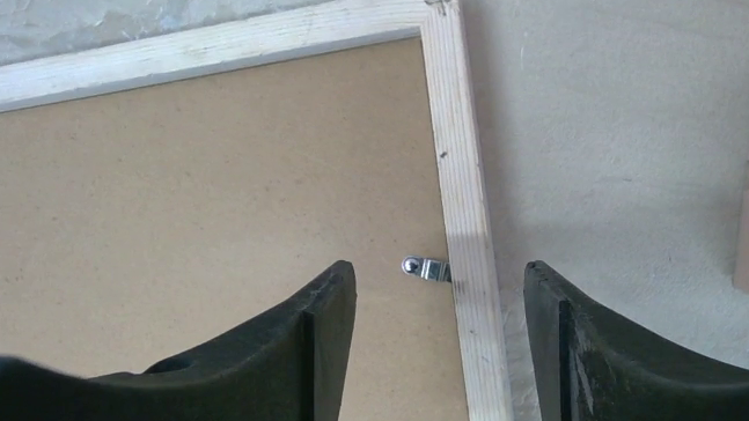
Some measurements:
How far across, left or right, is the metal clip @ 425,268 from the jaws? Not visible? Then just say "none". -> 0.006 m left, roughly.
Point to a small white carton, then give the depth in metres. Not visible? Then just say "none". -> none
